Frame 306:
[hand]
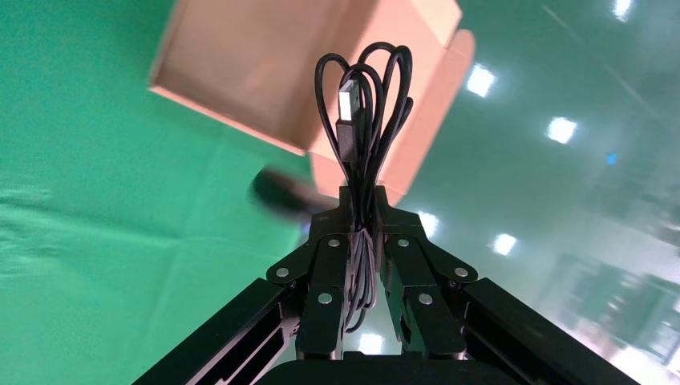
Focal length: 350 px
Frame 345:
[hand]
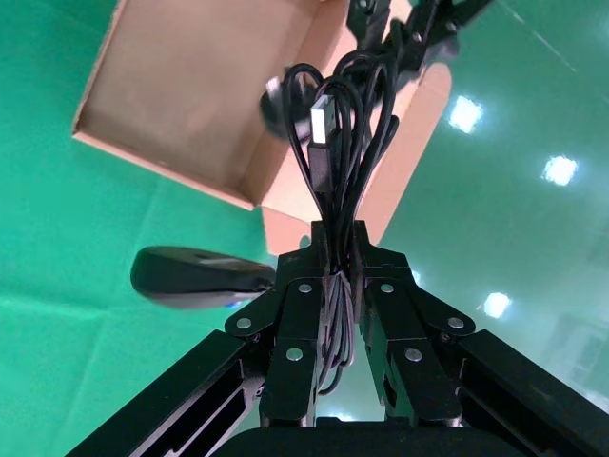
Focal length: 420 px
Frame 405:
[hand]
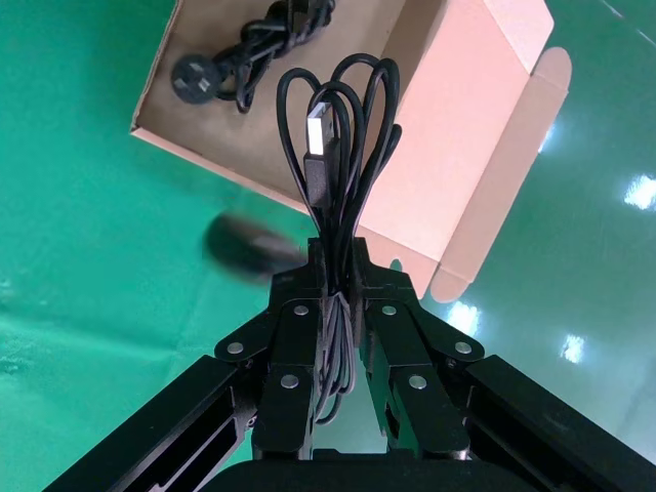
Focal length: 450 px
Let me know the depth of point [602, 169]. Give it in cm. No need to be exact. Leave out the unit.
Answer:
59
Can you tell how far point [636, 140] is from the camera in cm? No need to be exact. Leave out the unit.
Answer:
60
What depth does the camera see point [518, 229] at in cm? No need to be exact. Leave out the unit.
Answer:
55
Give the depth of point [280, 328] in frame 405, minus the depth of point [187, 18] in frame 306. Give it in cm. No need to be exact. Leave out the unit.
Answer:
-26
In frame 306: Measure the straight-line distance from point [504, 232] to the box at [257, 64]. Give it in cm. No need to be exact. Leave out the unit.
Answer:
61
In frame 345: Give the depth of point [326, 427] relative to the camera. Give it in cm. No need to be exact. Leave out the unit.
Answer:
7
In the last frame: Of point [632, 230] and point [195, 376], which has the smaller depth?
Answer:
point [195, 376]
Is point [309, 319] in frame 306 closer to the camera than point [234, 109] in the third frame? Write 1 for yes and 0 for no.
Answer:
1
